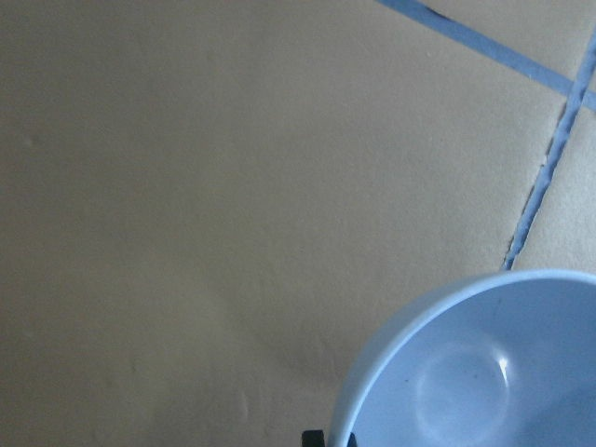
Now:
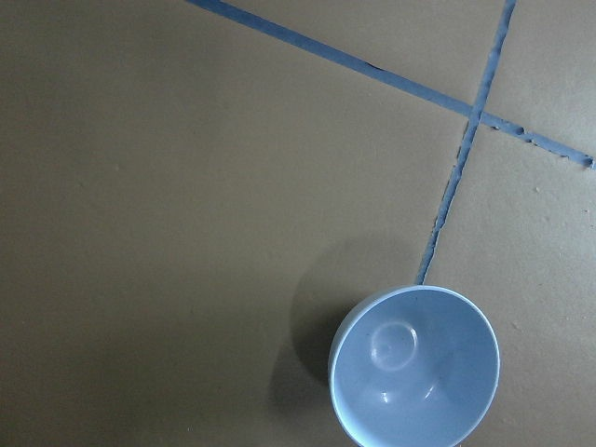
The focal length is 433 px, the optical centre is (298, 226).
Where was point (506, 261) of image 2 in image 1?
out of view
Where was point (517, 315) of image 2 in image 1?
out of view
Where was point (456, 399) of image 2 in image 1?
out of view
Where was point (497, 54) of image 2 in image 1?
out of view
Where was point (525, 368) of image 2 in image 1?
out of view
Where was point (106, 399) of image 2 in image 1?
out of view
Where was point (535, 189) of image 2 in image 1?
out of view
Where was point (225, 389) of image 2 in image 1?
out of view
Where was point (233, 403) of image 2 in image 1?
out of view
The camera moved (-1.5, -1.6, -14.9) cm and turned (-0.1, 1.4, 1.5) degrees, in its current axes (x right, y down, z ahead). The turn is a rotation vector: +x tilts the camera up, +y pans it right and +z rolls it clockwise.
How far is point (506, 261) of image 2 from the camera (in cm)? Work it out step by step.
Same point in image 1: out of view, so can't triangulate
Depth: about 39.3 cm
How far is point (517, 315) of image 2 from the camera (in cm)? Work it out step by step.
Same point in image 1: out of view, so can't triangulate
Depth: about 40.2 cm
